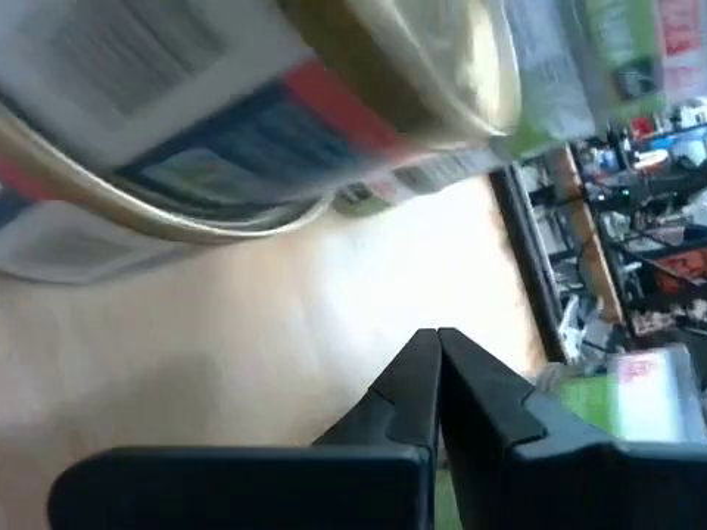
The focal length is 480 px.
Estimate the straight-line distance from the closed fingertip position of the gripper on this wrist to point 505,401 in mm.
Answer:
40

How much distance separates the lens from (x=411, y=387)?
0.07 m

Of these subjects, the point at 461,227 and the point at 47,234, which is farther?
the point at 461,227

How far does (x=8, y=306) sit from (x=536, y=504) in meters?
0.09

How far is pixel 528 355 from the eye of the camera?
486 mm

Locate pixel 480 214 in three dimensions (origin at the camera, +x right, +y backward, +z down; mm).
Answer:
(130, -476, -52)

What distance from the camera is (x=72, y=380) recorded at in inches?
3.78

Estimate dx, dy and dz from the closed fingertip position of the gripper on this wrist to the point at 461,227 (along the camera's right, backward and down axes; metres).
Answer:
(0.073, -0.297, -0.052)

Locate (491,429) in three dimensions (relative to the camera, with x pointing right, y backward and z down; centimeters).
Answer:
(1.9, -6.3, 2.2)

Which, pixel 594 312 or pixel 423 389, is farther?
pixel 594 312

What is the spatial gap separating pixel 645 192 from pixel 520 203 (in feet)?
5.06

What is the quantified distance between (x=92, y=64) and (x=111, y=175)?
1.7cm

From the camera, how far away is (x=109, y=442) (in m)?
0.10

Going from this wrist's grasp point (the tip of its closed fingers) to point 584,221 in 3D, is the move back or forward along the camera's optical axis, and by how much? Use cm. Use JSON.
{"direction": "forward", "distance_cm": 132.5}

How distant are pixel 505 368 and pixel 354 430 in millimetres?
32

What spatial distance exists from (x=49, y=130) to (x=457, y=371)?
67 millimetres

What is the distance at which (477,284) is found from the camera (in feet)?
1.30

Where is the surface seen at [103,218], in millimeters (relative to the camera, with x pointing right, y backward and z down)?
(-34, -69, -6)

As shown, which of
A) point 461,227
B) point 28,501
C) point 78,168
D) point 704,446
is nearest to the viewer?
point 704,446

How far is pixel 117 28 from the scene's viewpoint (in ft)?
0.15

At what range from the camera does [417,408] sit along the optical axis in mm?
67

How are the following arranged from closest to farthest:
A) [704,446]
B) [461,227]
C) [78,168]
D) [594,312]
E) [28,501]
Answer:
[704,446]
[78,168]
[28,501]
[461,227]
[594,312]

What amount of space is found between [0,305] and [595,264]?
5.197ft

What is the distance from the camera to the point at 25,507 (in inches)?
3.31

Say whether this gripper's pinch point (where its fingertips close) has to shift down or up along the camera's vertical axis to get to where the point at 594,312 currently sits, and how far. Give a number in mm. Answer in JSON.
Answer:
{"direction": "down", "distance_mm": 57}

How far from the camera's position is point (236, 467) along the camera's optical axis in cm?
3.6

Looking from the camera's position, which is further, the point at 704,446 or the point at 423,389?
the point at 423,389
